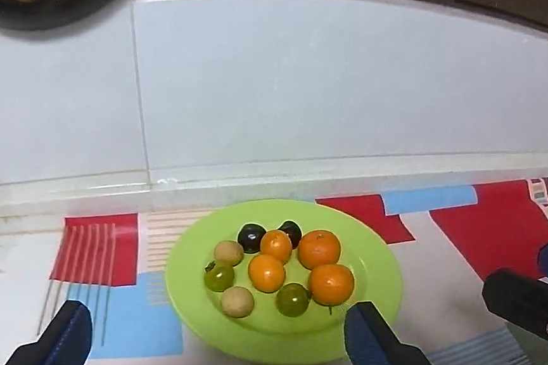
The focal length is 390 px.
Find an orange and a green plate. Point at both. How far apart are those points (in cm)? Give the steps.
Orange: pixel (329, 283), depth ≈ 31.3 cm
Green plate: pixel (266, 338), depth ≈ 29.5 cm
Difference in the image plane ≈ 6.8 cm
Depth difference = 31.3 - 29.5 = 1.8 cm
Straight-line distance = √(difference in the image plane² + depth difference²) = √(6.8² + 1.8²) = 7.0 cm
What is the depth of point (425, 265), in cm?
37.1
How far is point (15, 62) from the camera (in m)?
0.345
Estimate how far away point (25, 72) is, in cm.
35.3
